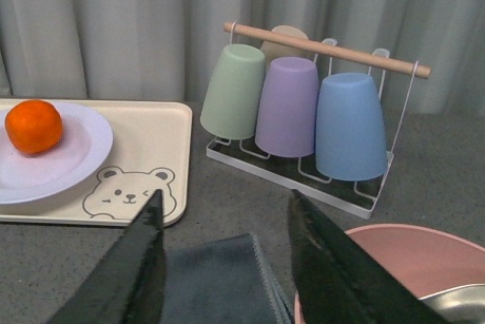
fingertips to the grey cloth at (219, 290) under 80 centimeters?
yes
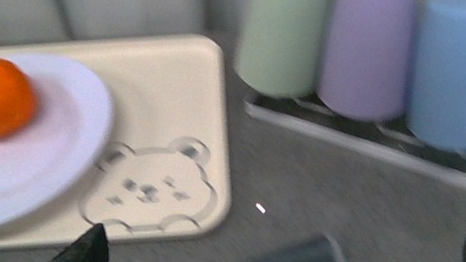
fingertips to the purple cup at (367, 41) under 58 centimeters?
yes
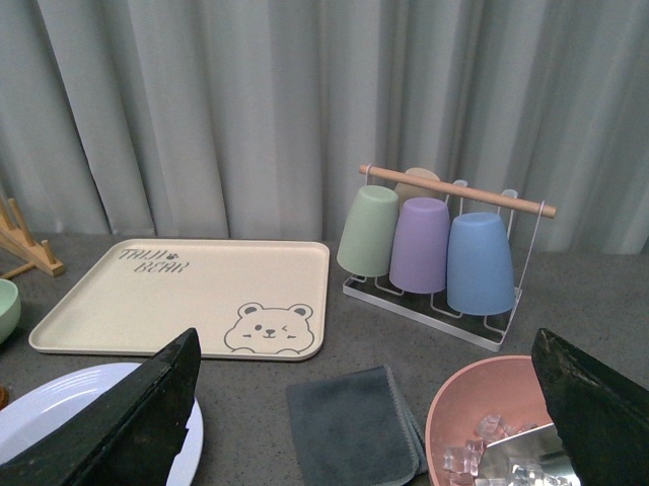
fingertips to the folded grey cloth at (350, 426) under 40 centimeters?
yes
